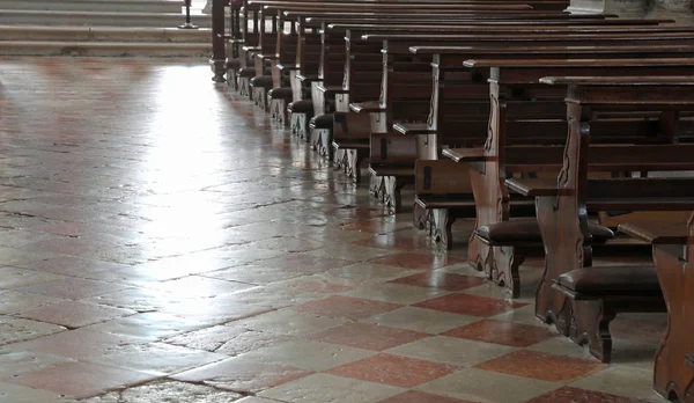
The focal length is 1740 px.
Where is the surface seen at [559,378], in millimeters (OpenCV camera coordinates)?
(646, 537, 5302)

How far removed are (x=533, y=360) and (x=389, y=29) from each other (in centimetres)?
494

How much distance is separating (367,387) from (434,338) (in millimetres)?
790

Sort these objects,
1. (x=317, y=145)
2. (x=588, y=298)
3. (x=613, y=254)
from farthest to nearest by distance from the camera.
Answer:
1. (x=317, y=145)
2. (x=613, y=254)
3. (x=588, y=298)

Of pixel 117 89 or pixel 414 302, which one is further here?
pixel 117 89

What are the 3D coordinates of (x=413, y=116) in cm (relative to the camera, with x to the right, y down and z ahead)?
(38, -48, 983)

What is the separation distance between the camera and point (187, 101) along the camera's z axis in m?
17.0

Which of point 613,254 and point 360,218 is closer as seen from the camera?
point 613,254

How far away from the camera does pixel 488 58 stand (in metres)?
7.63

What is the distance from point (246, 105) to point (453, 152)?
937 centimetres

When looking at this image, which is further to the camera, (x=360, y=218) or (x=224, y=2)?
(x=224, y=2)

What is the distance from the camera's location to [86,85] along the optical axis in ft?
62.9

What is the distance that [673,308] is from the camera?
4997 mm

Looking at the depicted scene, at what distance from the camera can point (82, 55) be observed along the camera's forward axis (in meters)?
24.3

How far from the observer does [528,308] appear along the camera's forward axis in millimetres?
6484

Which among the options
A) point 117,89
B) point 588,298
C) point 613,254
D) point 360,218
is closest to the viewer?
point 588,298

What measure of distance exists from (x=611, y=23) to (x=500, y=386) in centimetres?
650

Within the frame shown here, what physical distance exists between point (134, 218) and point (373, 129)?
1.68 m

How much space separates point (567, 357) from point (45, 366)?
166 centimetres

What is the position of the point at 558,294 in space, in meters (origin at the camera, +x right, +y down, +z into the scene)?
(0.73, 0.32, 6.02)

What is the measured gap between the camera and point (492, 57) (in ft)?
25.1

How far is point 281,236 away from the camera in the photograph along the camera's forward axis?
327 inches

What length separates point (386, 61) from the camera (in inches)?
370
